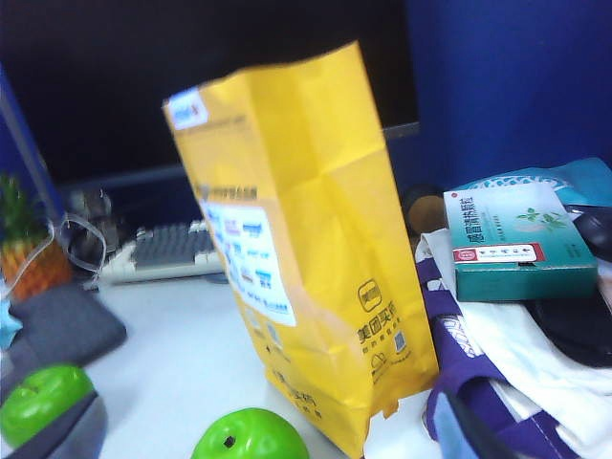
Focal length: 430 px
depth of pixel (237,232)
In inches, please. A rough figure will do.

Close to 12 in.

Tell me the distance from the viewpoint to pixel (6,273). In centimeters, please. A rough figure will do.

Looks like 74 cm.

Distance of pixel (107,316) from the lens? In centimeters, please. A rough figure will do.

Roughly 61 cm.

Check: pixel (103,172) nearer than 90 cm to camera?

Yes

